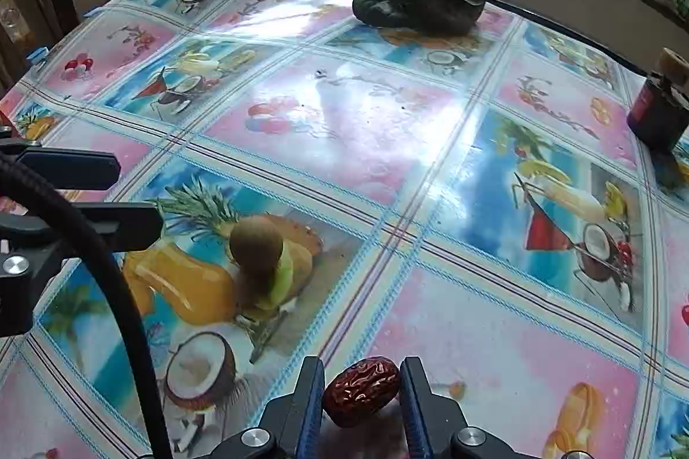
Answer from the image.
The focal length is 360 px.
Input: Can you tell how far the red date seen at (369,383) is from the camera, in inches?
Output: 4.4 inches.
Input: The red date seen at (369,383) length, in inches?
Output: 1.1 inches.
